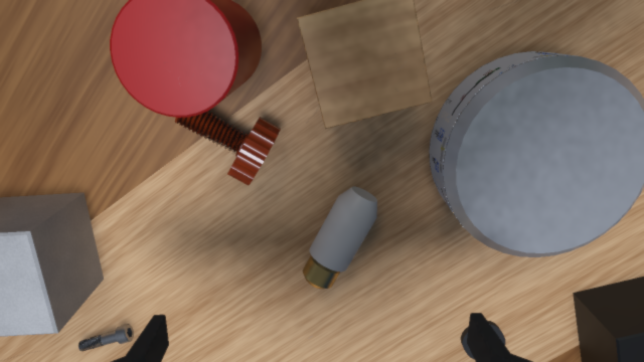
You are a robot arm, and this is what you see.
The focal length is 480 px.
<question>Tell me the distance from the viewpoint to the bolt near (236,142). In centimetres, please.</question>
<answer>20.4</answer>
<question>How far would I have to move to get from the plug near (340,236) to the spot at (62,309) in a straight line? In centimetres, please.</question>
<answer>12.4</answer>
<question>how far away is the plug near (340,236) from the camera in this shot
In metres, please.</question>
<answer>0.216</answer>
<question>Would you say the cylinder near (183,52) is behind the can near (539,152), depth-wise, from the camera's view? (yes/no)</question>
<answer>No</answer>
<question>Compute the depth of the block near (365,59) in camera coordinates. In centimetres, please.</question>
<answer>17.2</answer>
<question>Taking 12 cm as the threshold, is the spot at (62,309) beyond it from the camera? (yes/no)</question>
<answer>Yes</answer>
